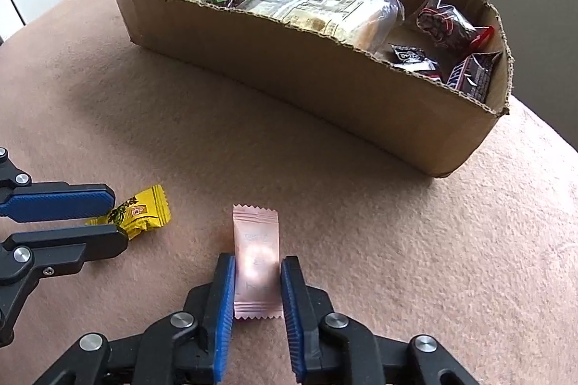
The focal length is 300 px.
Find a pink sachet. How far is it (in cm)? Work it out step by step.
Pixel: (256, 265)
Edge pixels: (257, 207), (258, 319)
Size in the image = sqrt((258 - 257)^2 + (319 - 207)^2) = 112 px
Physical size: about 4.9 cm
Distance = focal length * physical size / size in the image = 300 * 4.9 / 112 = 13.1 cm
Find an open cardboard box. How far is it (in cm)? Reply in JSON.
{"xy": [315, 63], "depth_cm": 12.7}
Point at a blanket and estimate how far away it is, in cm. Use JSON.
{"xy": [396, 231], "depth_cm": 13.6}
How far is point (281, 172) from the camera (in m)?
0.153
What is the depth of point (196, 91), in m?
0.182
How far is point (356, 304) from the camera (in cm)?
12.1
